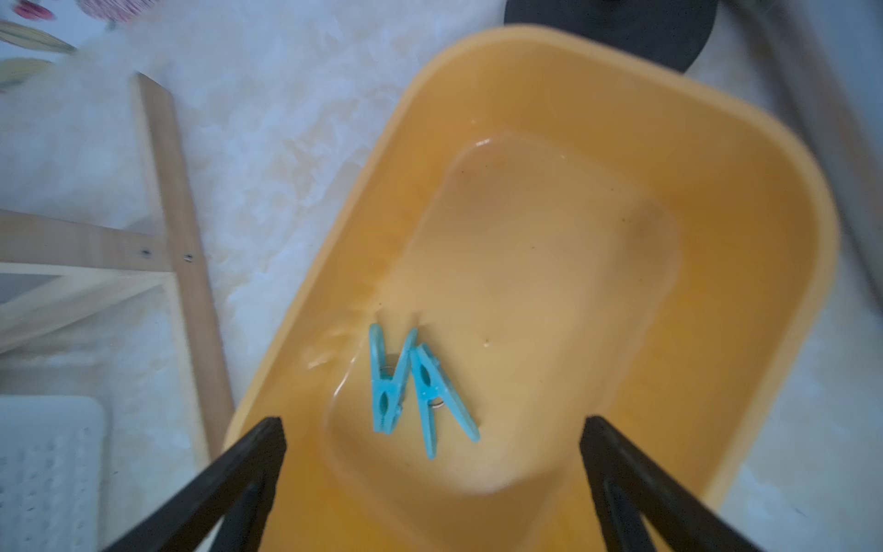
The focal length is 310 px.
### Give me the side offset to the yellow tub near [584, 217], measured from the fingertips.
Roughly 8.5 cm to the right for the yellow tub.

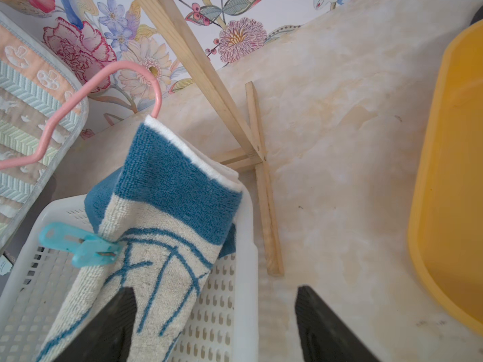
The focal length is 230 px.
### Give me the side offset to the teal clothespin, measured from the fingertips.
Roughly 8.0 cm to the left for the teal clothespin.

